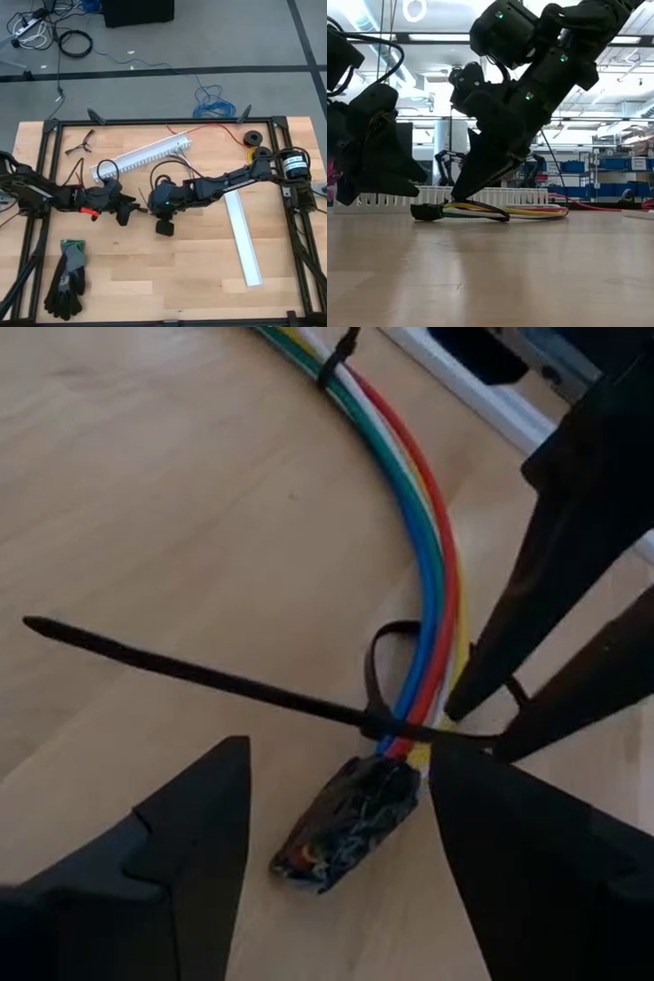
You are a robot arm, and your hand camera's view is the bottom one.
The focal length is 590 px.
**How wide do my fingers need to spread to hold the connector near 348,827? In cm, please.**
I'd say 1.9 centimeters.

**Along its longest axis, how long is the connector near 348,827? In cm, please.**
4.2 centimeters or so.

